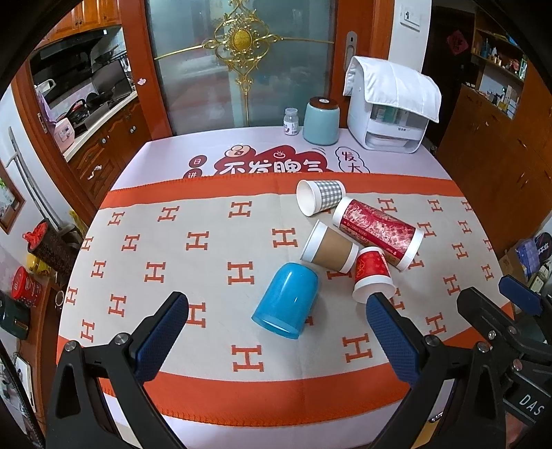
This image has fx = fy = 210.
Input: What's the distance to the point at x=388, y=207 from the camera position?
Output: 18.5 inches.
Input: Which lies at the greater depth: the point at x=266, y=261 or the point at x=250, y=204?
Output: The point at x=250, y=204.
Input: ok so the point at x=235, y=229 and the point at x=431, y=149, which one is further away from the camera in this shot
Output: The point at x=431, y=149.
